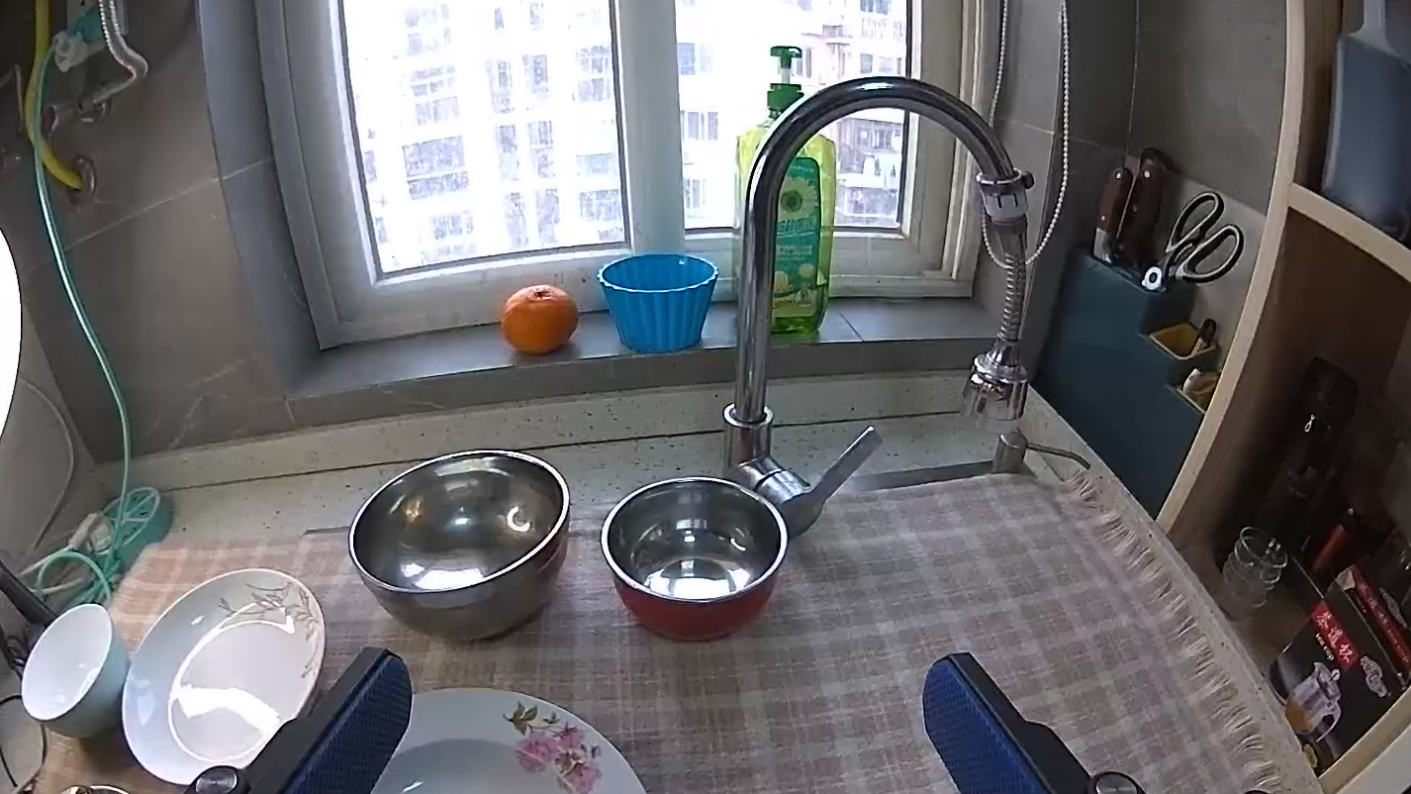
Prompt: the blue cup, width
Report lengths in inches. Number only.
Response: 3.7

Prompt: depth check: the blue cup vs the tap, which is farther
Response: blue cup

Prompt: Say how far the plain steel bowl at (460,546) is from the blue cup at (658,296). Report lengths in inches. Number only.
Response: 10.7

